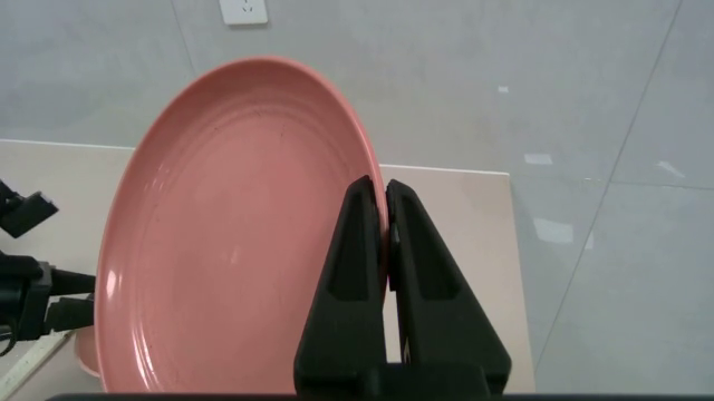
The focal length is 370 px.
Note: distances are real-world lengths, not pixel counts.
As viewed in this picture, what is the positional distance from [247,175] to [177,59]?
0.644 meters

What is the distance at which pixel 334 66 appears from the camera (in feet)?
2.139

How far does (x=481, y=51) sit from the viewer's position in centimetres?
56.3

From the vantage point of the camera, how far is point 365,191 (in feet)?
0.367

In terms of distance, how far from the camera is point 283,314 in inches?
5.85

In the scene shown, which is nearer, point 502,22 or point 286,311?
point 286,311

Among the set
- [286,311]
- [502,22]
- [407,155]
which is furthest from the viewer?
[407,155]

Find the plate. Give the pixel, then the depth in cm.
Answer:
(233,223), 17.3 cm

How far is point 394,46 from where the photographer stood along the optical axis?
0.599 meters

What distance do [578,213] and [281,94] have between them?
2.231 feet

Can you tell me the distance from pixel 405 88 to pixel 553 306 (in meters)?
0.584

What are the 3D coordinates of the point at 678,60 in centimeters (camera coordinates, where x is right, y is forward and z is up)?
(44.7, 49.3, 19.6)

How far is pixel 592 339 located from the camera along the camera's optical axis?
0.819 m

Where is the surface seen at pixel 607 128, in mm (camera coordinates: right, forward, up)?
(402, 571, 118)

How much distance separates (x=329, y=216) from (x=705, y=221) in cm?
76.3

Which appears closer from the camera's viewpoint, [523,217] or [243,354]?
[243,354]

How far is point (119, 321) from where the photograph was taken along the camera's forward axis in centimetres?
17.9

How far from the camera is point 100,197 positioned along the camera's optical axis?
70.3 centimetres
